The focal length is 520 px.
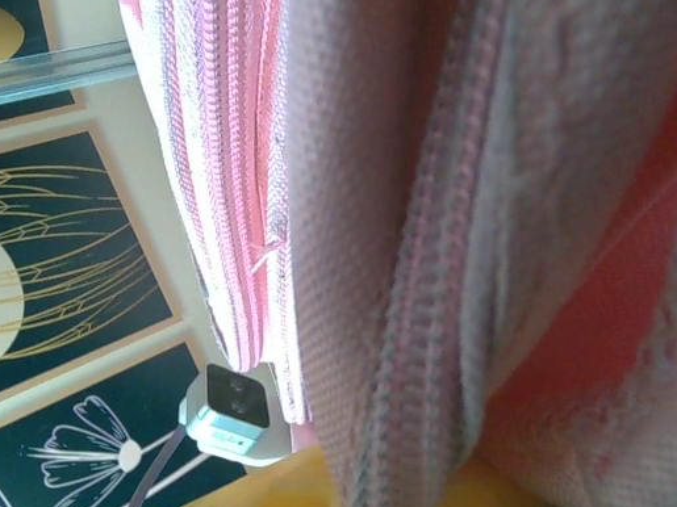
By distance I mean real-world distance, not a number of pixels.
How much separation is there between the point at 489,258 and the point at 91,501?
32.32 inches

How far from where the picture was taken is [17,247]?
2.421 feet

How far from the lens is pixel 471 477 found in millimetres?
69

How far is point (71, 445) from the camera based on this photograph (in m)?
0.716

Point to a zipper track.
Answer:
[389,343]

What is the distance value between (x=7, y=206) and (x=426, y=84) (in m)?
0.834

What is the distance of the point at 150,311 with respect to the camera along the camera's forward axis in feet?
2.568

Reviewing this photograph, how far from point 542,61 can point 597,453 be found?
0.047 metres

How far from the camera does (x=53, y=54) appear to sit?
765mm

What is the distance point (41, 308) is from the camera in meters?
0.735

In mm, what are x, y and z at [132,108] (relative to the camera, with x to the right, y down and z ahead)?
(-320, -226, 826)

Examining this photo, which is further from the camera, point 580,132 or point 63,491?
point 63,491

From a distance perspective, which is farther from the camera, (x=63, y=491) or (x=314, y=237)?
(x=63, y=491)

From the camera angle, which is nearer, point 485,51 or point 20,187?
point 485,51

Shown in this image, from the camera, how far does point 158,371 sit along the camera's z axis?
0.773 metres

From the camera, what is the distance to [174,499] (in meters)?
0.747

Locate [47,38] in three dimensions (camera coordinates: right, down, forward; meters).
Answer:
(-0.394, -0.292, 0.727)

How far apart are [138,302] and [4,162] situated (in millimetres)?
268
